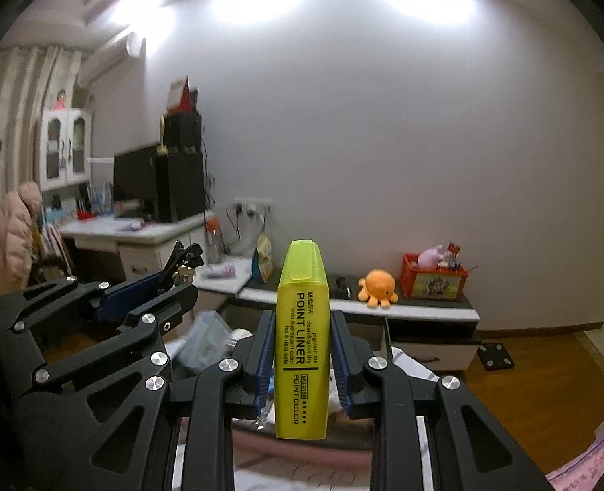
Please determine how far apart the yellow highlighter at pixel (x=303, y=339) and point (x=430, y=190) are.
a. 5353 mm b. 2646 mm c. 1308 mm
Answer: c
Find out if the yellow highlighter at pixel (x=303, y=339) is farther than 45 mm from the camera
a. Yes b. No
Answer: a
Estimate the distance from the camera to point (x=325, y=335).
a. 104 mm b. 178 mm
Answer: a
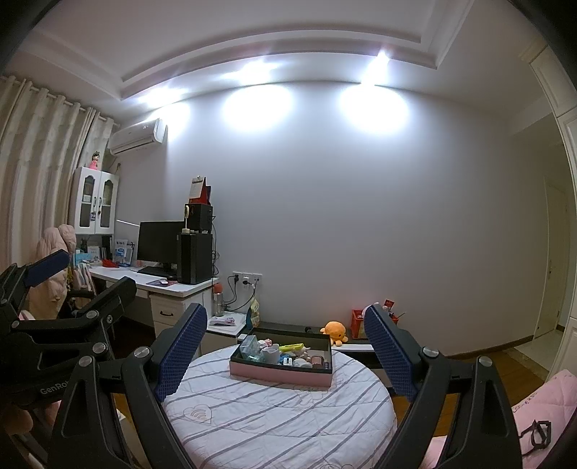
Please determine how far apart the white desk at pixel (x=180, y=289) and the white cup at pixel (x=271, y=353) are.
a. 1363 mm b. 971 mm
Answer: b
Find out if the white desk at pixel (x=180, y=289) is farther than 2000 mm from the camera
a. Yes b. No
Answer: b
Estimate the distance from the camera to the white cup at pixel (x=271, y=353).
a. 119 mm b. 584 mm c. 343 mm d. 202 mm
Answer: b
